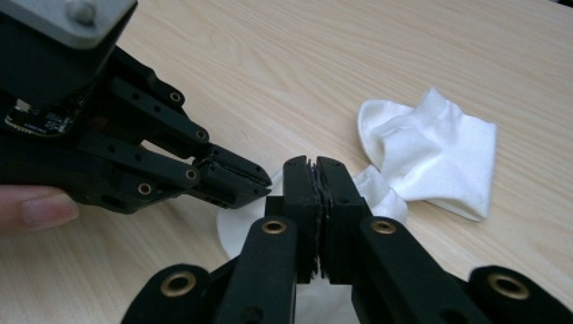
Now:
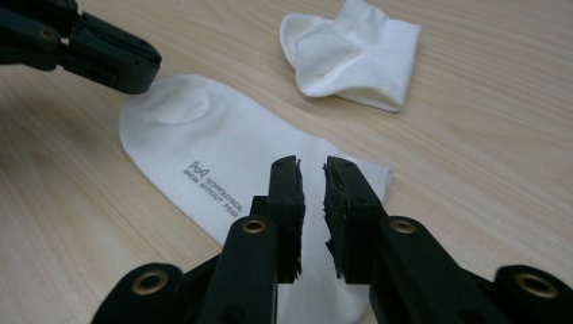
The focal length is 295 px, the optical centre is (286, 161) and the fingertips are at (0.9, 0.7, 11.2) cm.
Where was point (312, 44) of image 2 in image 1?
[399, 146]
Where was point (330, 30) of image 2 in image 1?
[411, 127]
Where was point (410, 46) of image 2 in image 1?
[488, 149]
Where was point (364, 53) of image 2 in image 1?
[443, 153]
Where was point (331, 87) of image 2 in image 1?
[414, 191]
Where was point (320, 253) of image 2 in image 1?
out of view
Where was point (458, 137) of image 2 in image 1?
[545, 258]
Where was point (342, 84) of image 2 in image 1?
[427, 191]
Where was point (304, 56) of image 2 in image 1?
[391, 158]
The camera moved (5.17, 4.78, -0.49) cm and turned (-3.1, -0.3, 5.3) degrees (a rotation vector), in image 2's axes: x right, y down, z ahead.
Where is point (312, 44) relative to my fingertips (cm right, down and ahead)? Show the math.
Match in image 1: (399, 146)
Lens distortion: small
Corrected for the turn = (399, 146) rotated by (3.1, 0.3, -5.3) degrees = (399, 119)
Parallax in x = 399 − 312 = 87 px
Pixels from centre = 399 − 286 = 113 px
Depth = (focal length × move right − pixels from centre × move ahead) ÷ parallax = (295 × 5.17 − 113 × (-0.49)) ÷ 87 = (1525.15 − (-55.37)) ÷ 87 = 1580.52 ÷ 87 = 18.2 cm
Right of the camera = (x − centre x) × depth ÷ focal length = (312 − 286) × 18.2 ÷ 295 = 1.6 cm
Down from the camera = (y − centre y) × depth ÷ focal length = (44 − 161) × 18.2 ÷ 295 = -7.2 cm
From the fingertips = (right, down, depth) − fingertips = (1.6, -7.2, 18.2) − (0.9, 0.7, 11.2) = (0.7, -7.9, 7.0) cm
Between the fingers? no
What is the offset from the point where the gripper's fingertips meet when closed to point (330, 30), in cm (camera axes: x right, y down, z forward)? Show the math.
Match in image 1: (411, 127)
Lens distortion: small
Corrected for the turn = (411, 127) rotated by (3.1, 0.3, -5.3) degrees = (409, 99)
Parallax in x = 409 − 330 = 79 px
Pixels from centre = 409 − 286 = 123 px
Depth = (focal length × move right − pixels from centre × move ahead) ÷ parallax = (295 × 5.17 − 123 × (-0.49)) ÷ 79 = (1525.15 − (-60.27)) ÷ 79 = 1585.42 ÷ 79 = 20.1 cm
Right of the camera = (x − centre x) × depth ÷ focal length = (330 − 286) × 20.1 ÷ 295 = 3.0 cm
Down from the camera = (y − centre y) × depth ÷ focal length = (30 − 161) × 20.1 ÷ 295 = -8.9 cm
From the fingertips = (right, down, depth) − fingertips = (3.0, -8.9, 20.1) − (0.9, 0.7, 11.2) = (2.1, -9.6, 8.9) cm
Between the fingers? no
